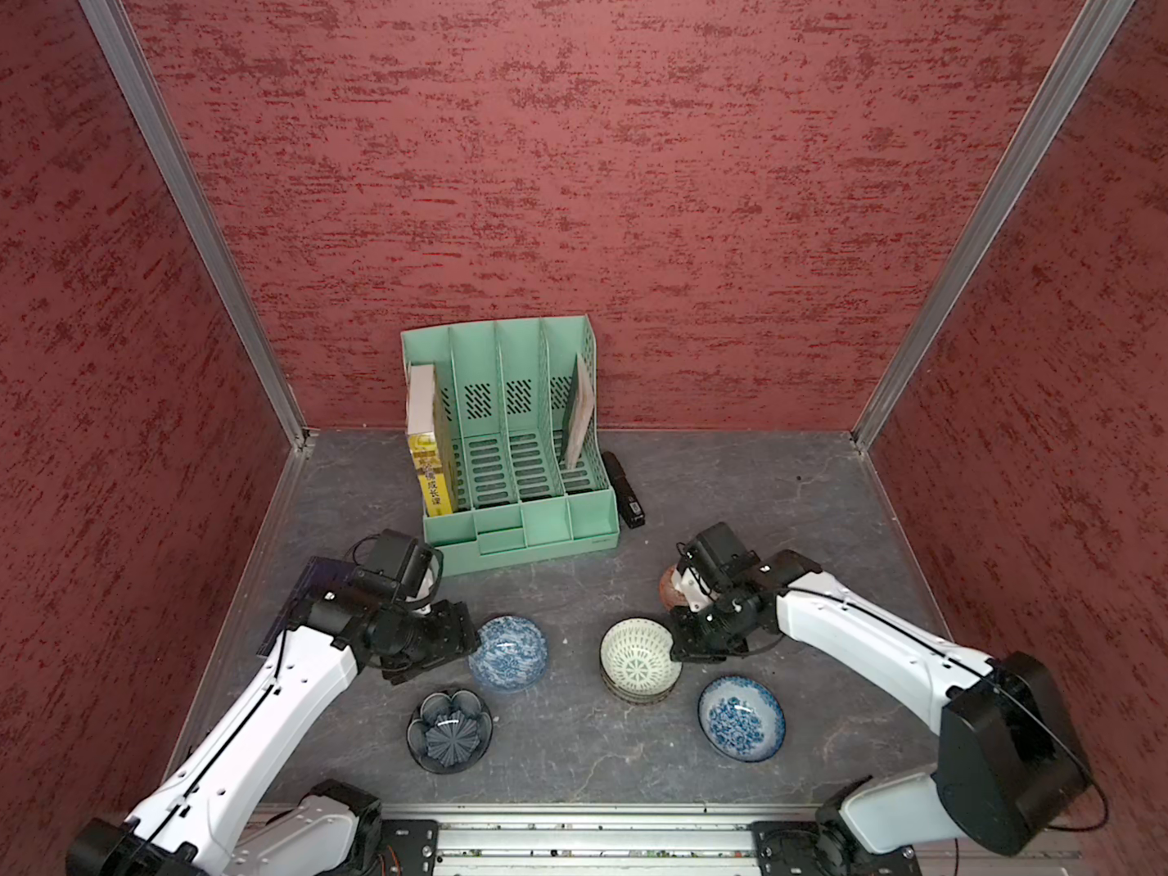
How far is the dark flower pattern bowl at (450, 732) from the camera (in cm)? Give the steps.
Real span: about 10.8 cm
Edge pixels: (444, 691), (455, 773)
Apparent span = sqrt((455 - 444)^2 + (773 - 691)^2) = 83 px
Focal length: about 590 px
Distance = focal length * real span / apparent span = 590 * 10.8 / 83 = 76.8 cm
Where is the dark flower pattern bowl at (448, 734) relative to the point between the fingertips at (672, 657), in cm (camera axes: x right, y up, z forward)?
-31.9, -10.7, -1.1
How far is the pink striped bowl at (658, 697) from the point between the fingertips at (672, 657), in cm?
6.2
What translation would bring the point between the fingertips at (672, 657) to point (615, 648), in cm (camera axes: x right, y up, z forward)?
-7.9, 0.6, 2.3
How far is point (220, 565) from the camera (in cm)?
100.0
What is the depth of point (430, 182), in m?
0.87
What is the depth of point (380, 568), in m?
0.61
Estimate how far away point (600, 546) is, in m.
1.04
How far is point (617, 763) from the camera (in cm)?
83.0
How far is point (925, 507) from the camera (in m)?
1.08
